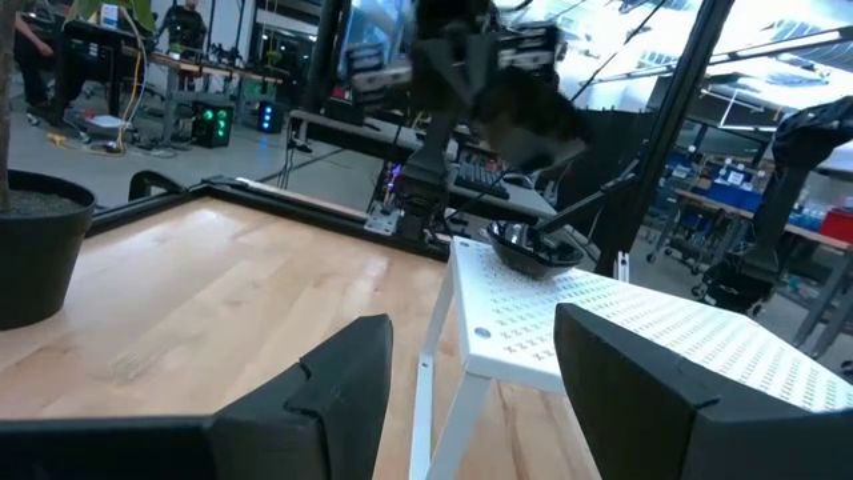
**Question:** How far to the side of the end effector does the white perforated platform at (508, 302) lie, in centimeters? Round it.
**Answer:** Probably 4 cm to the right.

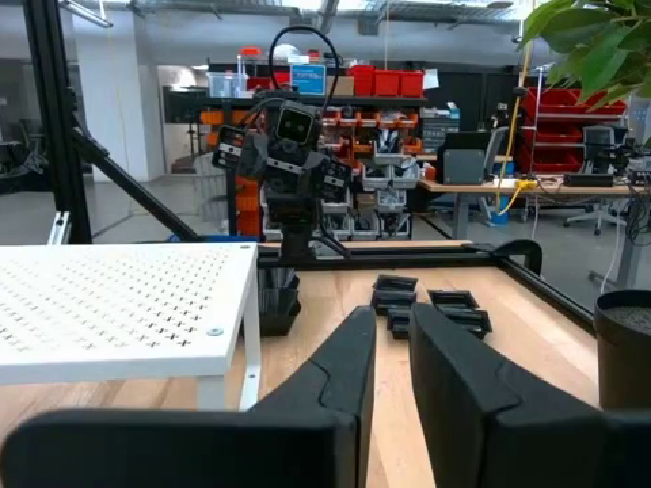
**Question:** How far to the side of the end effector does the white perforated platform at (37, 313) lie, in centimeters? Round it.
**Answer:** Probably 20 cm to the left.

